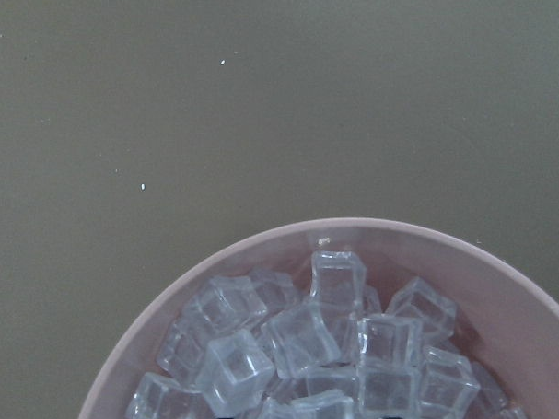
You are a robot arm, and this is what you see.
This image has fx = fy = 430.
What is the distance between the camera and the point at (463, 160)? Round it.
about 26 cm
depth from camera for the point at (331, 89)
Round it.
about 27 cm
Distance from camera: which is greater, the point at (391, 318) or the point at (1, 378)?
the point at (1, 378)
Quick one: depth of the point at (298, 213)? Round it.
about 26 cm
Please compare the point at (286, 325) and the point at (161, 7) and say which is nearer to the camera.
the point at (286, 325)
